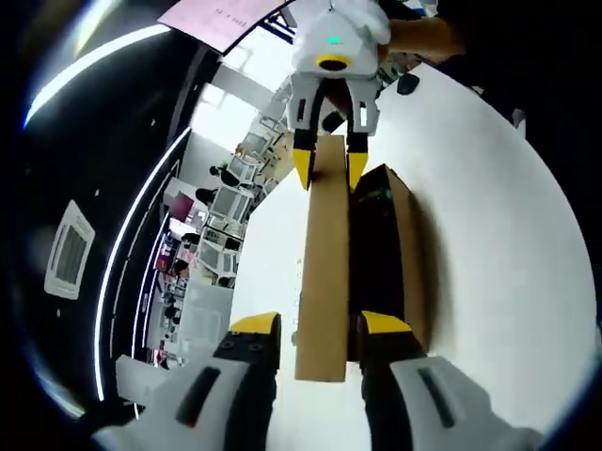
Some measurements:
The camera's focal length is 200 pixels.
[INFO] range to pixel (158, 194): 392 centimetres
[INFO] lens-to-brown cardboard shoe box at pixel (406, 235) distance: 25 centimetres
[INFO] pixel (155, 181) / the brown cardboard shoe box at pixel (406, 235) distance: 524 centimetres
